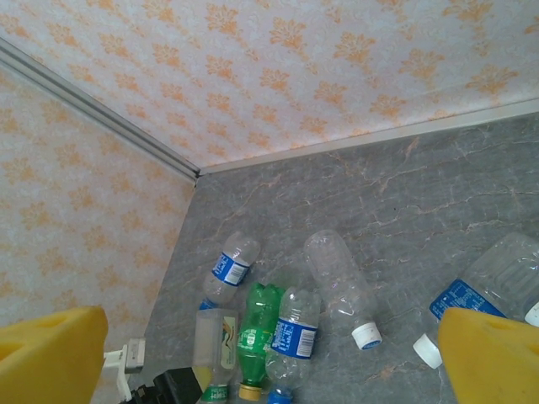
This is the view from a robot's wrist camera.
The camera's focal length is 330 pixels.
Input: Tell me the end-effector-frame translation to the green bottle. Report lengths in m.
Output: left: 0.021 m / down: 0.301 m / forward: 0.282 m
